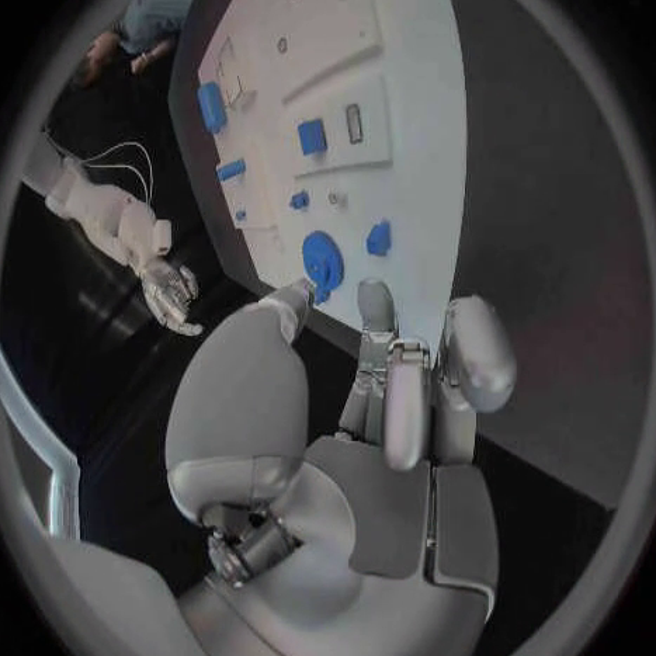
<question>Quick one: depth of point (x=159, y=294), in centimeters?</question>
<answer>26.7cm</answer>
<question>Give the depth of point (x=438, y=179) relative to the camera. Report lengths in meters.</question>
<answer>0.103m</answer>
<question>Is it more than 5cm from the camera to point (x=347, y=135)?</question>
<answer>yes</answer>
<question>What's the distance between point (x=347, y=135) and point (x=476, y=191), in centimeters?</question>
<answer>10.0cm</answer>
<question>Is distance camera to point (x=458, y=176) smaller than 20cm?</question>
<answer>yes</answer>
